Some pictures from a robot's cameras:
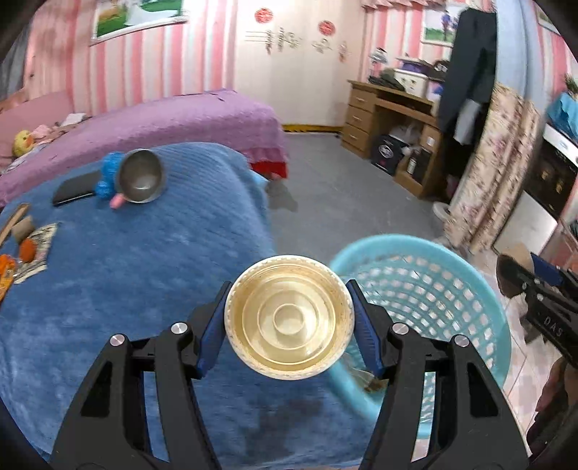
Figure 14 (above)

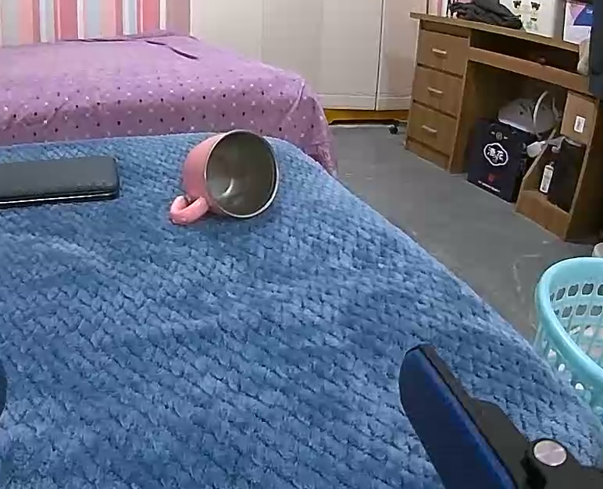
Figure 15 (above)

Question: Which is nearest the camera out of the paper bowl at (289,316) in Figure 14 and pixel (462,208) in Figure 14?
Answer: The paper bowl at (289,316) in Figure 14

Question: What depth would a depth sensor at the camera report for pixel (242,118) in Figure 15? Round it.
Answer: 116cm

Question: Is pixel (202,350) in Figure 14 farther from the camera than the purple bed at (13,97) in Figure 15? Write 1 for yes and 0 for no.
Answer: 0

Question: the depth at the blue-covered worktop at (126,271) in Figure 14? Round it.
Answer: 19cm

